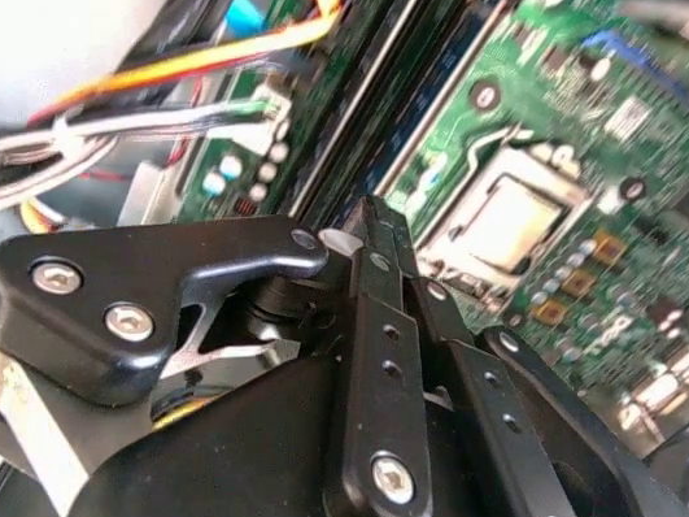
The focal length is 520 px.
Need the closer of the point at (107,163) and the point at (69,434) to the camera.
The point at (69,434).

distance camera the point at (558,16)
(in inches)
6.8 in.

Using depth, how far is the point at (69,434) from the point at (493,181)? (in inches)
6.7 in.

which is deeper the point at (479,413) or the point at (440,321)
The point at (440,321).

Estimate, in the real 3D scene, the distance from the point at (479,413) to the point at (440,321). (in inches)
1.3 in.

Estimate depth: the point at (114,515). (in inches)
2.1 in.

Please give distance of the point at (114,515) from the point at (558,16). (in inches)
7.4 in.

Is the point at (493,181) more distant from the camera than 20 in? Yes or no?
No.

